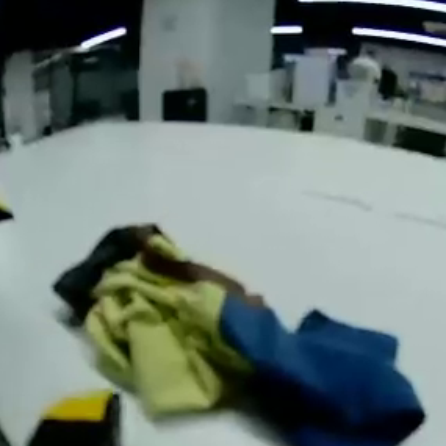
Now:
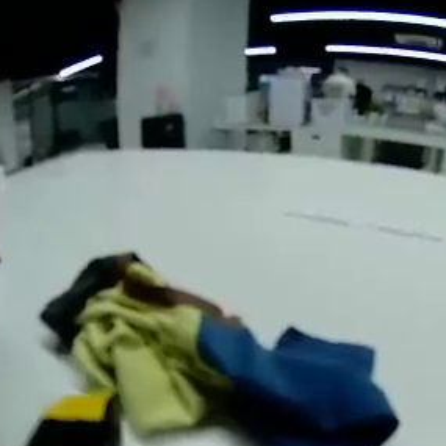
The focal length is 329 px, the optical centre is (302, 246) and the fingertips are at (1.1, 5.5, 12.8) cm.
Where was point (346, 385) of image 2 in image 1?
[372, 375]
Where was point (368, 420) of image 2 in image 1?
[394, 412]
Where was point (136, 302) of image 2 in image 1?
[156, 276]
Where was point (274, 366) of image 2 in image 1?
[297, 351]
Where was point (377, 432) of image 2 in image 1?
[402, 426]
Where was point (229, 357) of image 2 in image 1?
[250, 339]
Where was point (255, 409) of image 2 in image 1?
[276, 395]
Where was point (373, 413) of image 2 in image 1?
[399, 406]
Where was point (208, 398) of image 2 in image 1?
[227, 380]
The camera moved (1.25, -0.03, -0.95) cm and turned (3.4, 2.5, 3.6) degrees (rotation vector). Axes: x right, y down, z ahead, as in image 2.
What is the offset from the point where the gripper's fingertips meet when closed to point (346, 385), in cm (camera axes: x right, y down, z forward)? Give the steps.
In image 1: (372, 375)
Lens distortion: too large to triangulate
Depth by eye ≈ 18.8 cm
Right of the camera ≈ 2.7 cm
Down from the camera ≈ 8.6 cm
From the fingertips = (right, down, depth) - fingertips = (2.7, 8.6, 18.8) - (1.1, 5.5, 12.8) = (1.6, 3.1, 6.0) cm
If I closed now, would that point be between the fingertips? no
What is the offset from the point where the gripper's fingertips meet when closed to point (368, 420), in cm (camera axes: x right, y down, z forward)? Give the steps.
In image 1: (394, 412)
Lens distortion: too large to triangulate
Depth by eye ≈ 17.1 cm
Right of the camera ≈ 3.9 cm
Down from the camera ≈ 10.2 cm
From the fingertips = (right, down, depth) - fingertips = (3.9, 10.2, 17.1) - (1.1, 5.5, 12.8) = (2.8, 4.7, 4.3) cm
If I closed now, would that point be between the fingertips? no
